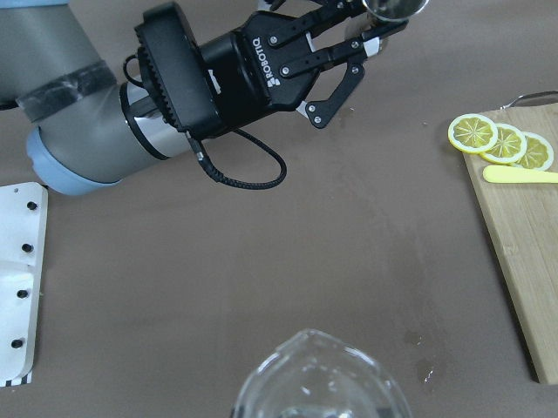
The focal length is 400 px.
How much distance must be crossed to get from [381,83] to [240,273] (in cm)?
33.6

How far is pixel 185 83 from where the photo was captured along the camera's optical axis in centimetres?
29.9

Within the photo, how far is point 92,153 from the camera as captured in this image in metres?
0.326

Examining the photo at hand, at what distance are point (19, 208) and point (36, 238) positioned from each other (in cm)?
5.2

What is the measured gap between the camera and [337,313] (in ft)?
1.554

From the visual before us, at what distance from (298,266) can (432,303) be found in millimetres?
162

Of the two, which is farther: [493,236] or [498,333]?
[493,236]

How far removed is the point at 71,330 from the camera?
498 millimetres

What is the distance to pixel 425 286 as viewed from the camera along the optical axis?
0.475m

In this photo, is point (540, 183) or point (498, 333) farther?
point (540, 183)

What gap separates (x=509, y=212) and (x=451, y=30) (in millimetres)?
297

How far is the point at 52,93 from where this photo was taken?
1.004 feet

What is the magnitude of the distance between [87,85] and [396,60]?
1.451ft

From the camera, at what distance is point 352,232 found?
0.506 metres

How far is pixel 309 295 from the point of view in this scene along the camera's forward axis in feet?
1.590

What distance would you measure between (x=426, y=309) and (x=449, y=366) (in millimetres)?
63

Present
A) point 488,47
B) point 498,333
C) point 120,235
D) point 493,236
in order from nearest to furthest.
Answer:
1. point 498,333
2. point 493,236
3. point 120,235
4. point 488,47

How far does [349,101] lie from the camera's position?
576 millimetres

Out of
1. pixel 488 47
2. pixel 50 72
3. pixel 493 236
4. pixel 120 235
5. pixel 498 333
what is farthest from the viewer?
pixel 488 47

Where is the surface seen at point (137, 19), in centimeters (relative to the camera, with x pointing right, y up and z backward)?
(-23.9, 31.6, -67.4)

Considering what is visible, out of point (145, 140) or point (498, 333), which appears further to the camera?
point (498, 333)

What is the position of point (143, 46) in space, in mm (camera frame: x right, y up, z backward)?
(-100, 118, -294)

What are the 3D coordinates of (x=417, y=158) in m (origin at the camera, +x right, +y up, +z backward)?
(0.181, 0.066, -0.534)
